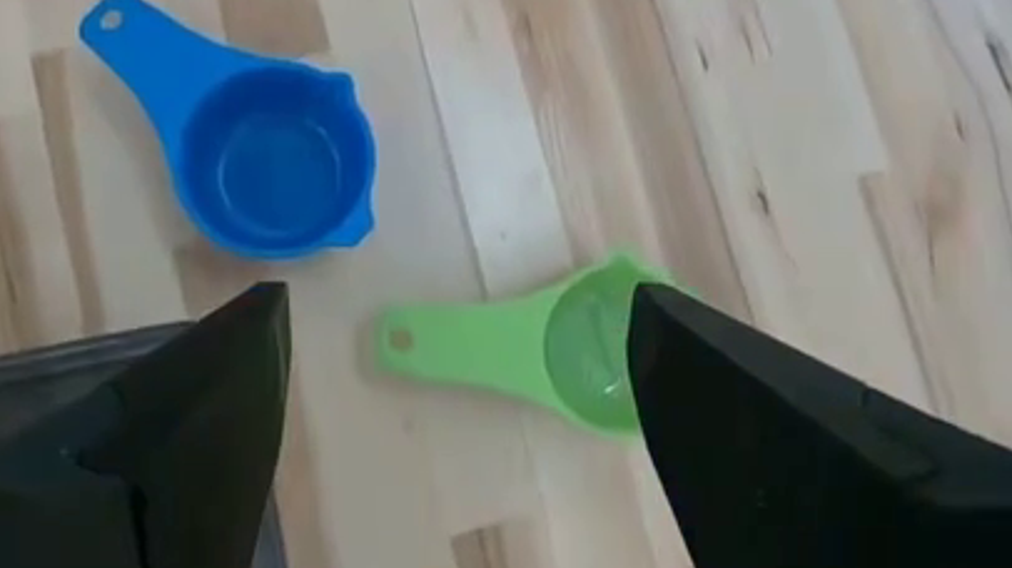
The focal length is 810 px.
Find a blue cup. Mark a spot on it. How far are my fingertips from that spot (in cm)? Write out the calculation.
Where the fingertips would meet: at (469, 320), depth ≈ 10.9 cm
Blue cup: at (260, 123), depth ≈ 34.2 cm
Ahead = object depth - fingertip depth = 34.2 - 10.9 = 23.3 cm
Right of the fingertips ≈ -6.6 cm
Down from the fingertips ≈ -4.4 cm
Distance = sqrt(ahead^2 + right^2 + down^2) = sqrt(23.3^2 + (-6.6)^2 + (-4.4)^2) = 24.6 cm
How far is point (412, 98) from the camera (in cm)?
38.3
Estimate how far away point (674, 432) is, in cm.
9.2
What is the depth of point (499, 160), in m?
0.38
